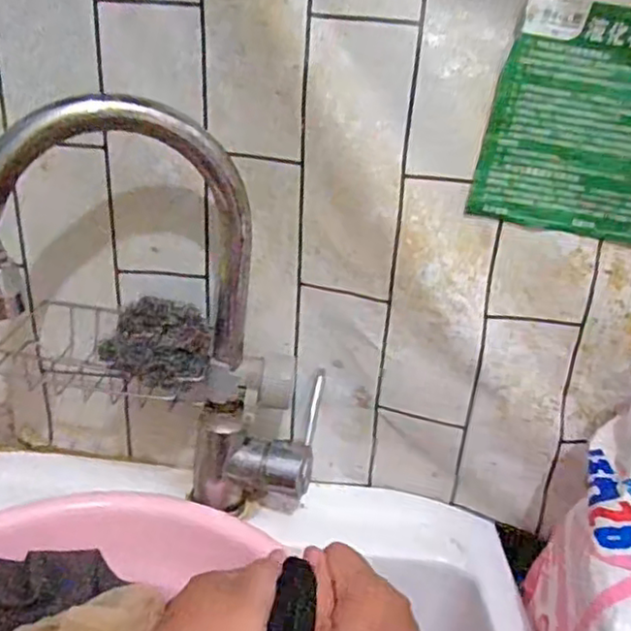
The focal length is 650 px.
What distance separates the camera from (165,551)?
0.53 meters

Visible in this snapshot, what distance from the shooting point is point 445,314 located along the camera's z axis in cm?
49.4

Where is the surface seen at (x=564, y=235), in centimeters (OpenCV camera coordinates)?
(18.0, -5.8, 48.0)

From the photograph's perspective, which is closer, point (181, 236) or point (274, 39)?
point (274, 39)

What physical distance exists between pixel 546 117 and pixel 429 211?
0.326 ft

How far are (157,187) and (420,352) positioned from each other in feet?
0.79

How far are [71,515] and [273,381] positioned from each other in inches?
7.62

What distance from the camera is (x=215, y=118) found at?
18.66 inches

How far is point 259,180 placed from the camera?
0.53m

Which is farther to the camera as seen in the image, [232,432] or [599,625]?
[232,432]

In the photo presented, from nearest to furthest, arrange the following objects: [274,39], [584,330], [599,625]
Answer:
[599,625] < [274,39] < [584,330]

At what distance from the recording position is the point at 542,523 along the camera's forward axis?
21.54 inches

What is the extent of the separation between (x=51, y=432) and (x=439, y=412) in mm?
349

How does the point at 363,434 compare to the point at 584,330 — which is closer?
the point at 584,330

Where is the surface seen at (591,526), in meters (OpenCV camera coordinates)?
(0.172, 0.132, 0.410)

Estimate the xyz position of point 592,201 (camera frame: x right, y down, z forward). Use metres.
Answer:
(0.198, -0.082, 0.475)

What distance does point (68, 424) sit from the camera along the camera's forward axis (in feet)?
1.93

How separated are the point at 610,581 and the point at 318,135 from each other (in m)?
0.34

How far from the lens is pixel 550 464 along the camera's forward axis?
534 millimetres

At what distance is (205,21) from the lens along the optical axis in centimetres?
44.6

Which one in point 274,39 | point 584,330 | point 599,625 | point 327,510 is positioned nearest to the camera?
point 599,625

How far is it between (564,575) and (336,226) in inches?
11.46

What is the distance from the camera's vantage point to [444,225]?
1.556ft
